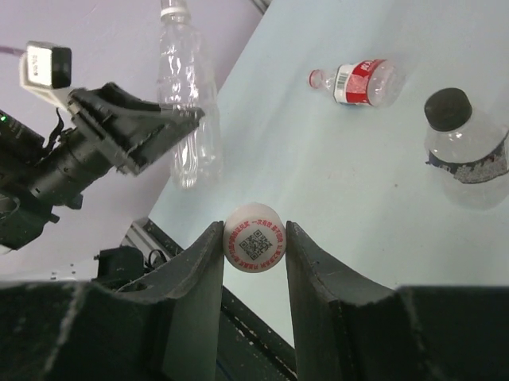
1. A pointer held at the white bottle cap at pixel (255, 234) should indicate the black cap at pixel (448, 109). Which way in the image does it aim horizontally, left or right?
right
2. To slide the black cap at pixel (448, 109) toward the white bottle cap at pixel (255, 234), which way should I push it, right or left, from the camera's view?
left
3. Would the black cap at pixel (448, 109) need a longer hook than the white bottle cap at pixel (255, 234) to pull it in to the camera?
yes
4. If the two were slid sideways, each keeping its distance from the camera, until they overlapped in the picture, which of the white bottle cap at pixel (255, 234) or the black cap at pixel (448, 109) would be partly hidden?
the black cap
